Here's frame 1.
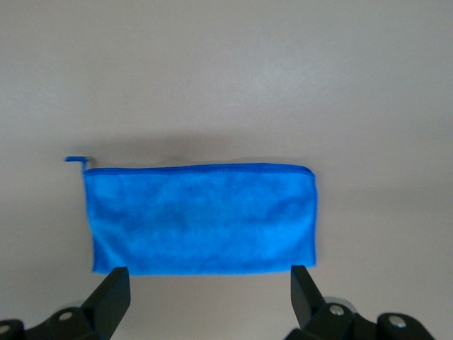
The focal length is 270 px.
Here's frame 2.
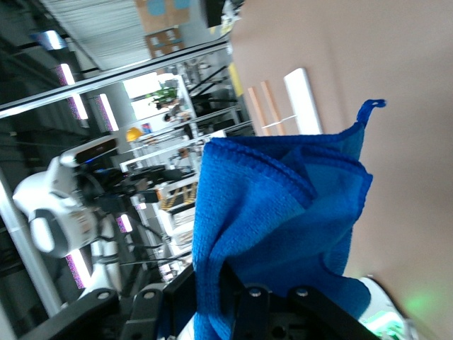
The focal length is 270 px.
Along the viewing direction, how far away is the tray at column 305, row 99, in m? 0.750 m.
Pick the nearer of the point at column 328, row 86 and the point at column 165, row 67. The point at column 328, row 86.
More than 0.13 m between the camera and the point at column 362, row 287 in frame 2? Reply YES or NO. YES.
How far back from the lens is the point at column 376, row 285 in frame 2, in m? 0.729 m.
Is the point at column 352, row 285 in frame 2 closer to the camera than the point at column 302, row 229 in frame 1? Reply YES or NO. YES.
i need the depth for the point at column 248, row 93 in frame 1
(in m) 0.317 m.
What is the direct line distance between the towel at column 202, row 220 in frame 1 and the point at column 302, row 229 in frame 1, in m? 0.127 m.
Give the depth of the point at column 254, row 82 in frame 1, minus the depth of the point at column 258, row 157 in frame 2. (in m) 0.178 m.
